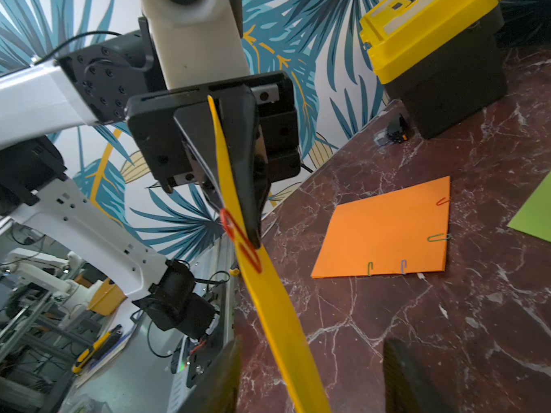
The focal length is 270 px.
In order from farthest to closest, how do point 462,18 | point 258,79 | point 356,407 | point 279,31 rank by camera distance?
point 279,31
point 462,18
point 356,407
point 258,79

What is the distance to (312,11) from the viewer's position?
63.3 centimetres

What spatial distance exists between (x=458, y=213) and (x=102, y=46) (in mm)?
403

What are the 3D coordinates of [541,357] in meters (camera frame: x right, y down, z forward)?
(0.212, 0.113, 0.196)

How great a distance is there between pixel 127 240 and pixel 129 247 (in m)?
0.011

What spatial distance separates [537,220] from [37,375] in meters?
3.099

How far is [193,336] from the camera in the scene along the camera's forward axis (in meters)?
0.523

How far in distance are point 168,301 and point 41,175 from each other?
23.5 cm

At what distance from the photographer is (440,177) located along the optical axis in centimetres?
38.3

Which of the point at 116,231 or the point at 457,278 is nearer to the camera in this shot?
the point at 457,278

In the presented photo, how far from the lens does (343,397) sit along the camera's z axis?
29.4cm

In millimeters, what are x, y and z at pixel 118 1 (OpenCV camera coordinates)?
(-317, -392, 595)

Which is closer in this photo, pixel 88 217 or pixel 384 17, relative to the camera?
pixel 88 217

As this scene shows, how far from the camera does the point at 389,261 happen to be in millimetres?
355

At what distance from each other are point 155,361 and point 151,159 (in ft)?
1.912

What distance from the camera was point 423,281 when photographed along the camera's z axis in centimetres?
30.6

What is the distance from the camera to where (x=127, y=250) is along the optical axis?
45.0 centimetres

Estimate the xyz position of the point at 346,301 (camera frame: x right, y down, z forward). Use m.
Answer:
(0.099, 0.121, 0.371)

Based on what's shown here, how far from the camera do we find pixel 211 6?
13.2cm

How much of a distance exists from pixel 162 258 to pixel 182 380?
204 millimetres

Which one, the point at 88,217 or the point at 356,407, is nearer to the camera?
the point at 356,407

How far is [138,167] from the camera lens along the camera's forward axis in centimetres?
74.0

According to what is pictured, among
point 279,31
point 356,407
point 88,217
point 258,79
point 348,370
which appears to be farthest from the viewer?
point 279,31
